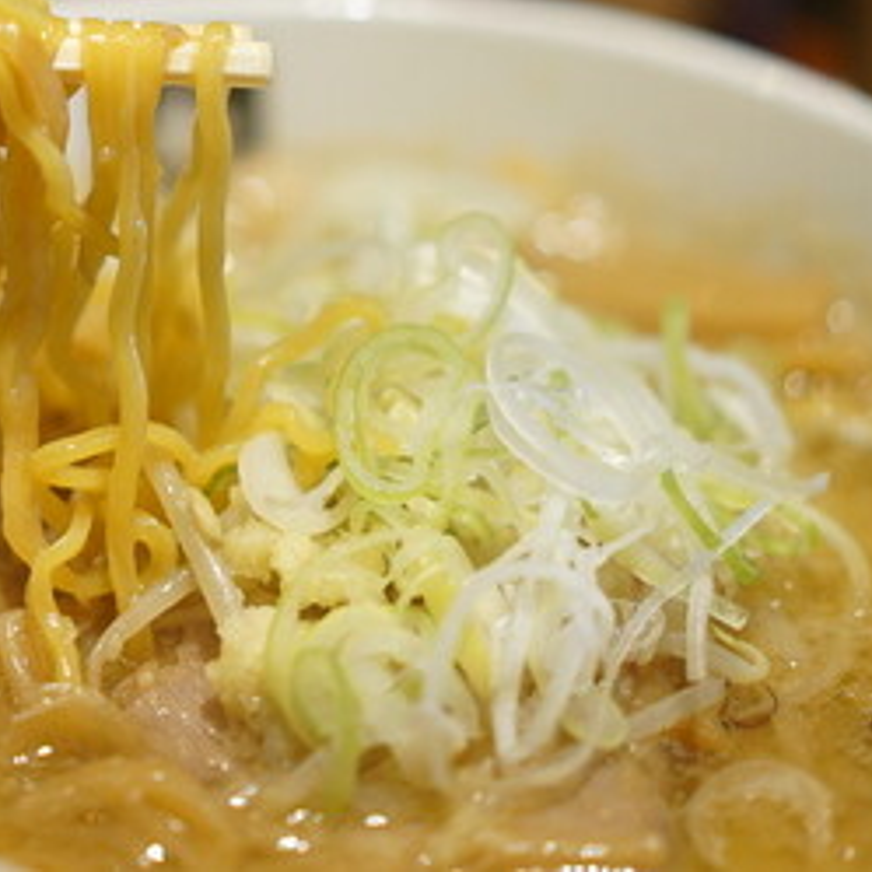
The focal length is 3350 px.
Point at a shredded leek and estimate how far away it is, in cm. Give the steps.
Position in the image: (488, 513)
Edges: (236, 386), (852, 576)
Size in pixels = √((852 − 236)² + (576 − 386)²) = 645 px
Real size ≈ 7.3 cm
Depth = focal length × real size / size in pixels = 3350 × 7.3 / 645 = 37.9 cm
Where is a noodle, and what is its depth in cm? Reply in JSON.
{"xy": [82, 309], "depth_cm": 40.0}
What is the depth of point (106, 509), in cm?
38.3
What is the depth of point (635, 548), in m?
0.37
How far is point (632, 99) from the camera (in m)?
0.46
